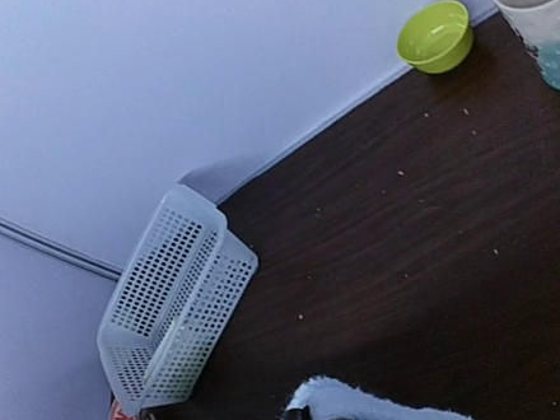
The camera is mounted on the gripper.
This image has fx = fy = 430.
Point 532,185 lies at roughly 385 mm from the camera.
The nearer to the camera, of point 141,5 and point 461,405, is point 461,405.
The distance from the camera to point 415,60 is 540 mm.
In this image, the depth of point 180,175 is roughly 801 mm.
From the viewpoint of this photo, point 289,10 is 542 mm away.
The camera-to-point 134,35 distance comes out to 561 mm.
